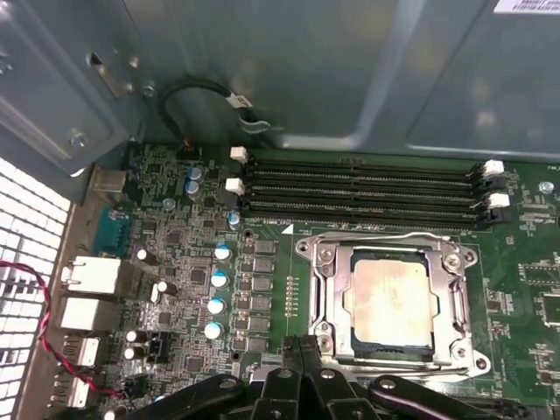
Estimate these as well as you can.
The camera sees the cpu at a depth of 18.0 centimeters.
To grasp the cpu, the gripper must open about 4.7 centimeters.
